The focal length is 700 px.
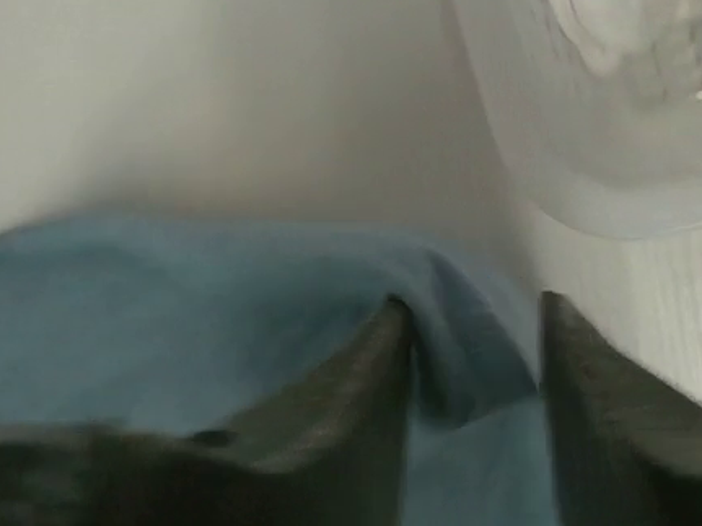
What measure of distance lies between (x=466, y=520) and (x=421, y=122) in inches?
6.63

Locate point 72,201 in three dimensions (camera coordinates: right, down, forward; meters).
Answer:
(-0.131, -0.031, 0.365)

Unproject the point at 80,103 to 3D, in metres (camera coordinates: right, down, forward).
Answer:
(-0.127, -0.077, 0.361)

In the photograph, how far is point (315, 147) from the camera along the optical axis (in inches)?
12.56

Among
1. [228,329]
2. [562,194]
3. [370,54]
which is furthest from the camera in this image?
[228,329]

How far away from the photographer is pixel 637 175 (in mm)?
180

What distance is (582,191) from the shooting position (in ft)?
0.59

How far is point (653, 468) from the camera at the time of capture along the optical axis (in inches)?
2.28

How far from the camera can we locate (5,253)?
37.0 centimetres

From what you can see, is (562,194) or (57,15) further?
(57,15)

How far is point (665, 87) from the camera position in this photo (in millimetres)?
262

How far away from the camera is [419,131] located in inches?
11.87

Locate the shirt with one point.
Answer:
[474, 350]

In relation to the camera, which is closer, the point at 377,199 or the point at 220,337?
the point at 377,199

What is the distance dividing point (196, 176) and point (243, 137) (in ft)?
0.10

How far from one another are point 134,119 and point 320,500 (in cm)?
31.1

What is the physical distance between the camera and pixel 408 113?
30.3cm

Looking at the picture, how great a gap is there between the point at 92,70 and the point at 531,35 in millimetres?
241
